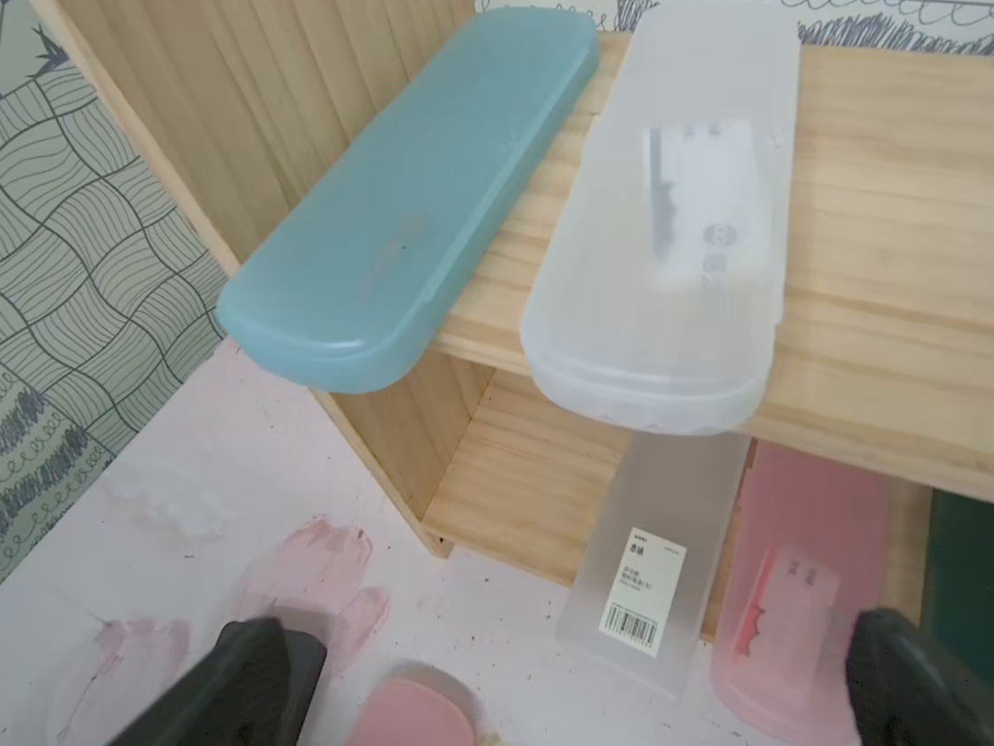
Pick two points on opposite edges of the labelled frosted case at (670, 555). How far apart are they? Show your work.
Actual size ≈ 7.0 cm
Endpoints: (592, 533), (716, 569)
Apparent size = √((716 - 592)² + (569 - 533)²) = 129 px
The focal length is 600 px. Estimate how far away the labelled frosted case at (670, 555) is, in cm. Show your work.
Distance = focal length · actual size / apparent size = 600 · 7.0 / 129 = 32.6 cm
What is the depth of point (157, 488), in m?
0.514
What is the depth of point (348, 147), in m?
0.254
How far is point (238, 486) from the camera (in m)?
0.506
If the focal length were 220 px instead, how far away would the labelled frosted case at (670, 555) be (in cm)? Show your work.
Distance = focal length · actual size / apparent size = 220 · 7.0 / 129 = 11.9 cm
